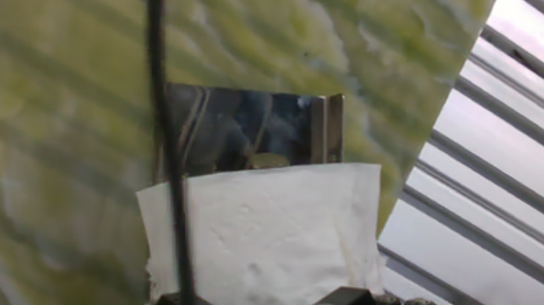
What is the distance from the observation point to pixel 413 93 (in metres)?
0.38

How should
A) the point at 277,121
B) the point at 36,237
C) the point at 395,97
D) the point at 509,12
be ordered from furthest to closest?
the point at 509,12 > the point at 395,97 > the point at 277,121 > the point at 36,237

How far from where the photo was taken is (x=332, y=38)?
0.37 metres

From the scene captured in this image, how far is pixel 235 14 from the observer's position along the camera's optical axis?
1.151 ft

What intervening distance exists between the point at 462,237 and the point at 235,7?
0.648 ft

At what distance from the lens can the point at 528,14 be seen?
40.8 centimetres

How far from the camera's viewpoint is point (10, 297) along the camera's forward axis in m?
0.31

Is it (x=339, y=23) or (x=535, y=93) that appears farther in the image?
(x=535, y=93)

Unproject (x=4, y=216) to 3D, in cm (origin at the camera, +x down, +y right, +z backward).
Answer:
(3.2, -13.3, -31.1)

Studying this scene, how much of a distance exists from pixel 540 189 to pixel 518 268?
5.3cm

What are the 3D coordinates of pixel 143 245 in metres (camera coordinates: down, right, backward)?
(0.049, -0.068, -0.329)

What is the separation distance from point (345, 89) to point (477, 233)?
12.4cm

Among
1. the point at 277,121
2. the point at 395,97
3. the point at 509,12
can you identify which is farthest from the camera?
the point at 509,12

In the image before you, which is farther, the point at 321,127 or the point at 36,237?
the point at 321,127

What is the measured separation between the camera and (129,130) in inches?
13.02

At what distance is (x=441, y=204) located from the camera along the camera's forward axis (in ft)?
1.26

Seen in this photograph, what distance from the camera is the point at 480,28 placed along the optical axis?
0.40 m

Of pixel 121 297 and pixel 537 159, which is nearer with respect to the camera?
pixel 121 297

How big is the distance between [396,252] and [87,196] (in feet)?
0.59

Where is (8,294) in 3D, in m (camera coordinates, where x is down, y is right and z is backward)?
(0.070, -0.129, -0.310)

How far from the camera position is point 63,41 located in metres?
0.32

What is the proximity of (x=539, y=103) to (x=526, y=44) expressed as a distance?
0.131ft

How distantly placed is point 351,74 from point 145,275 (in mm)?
164
